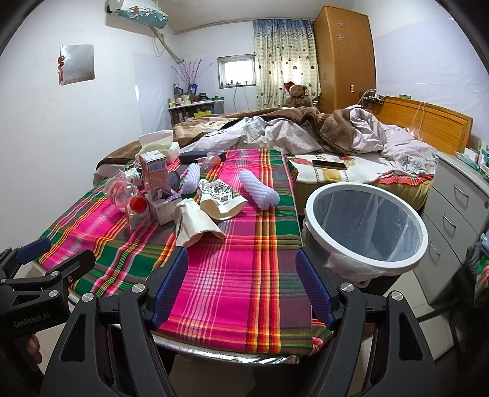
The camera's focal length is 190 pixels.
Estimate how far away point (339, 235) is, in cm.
38.8
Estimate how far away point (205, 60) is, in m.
2.251
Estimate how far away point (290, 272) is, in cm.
20.3
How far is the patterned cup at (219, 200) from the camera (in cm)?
31.7
